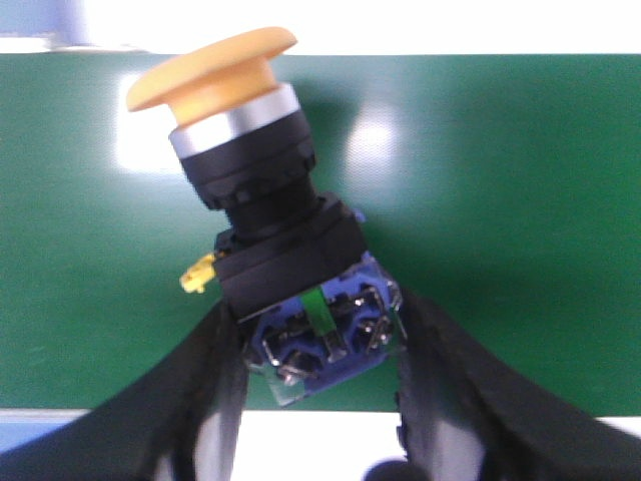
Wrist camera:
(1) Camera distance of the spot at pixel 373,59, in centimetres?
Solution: Close to 19.3 cm.
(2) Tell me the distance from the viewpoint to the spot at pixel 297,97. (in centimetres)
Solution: Somewhere near 19.6 cm.
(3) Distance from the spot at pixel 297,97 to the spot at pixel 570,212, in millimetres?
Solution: Straight line: 120 mm.
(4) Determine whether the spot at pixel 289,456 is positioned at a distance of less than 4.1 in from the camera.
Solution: No
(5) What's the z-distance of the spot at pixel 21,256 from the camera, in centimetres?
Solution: I'd estimate 20.8 cm.
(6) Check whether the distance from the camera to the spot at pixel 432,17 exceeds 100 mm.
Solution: Yes
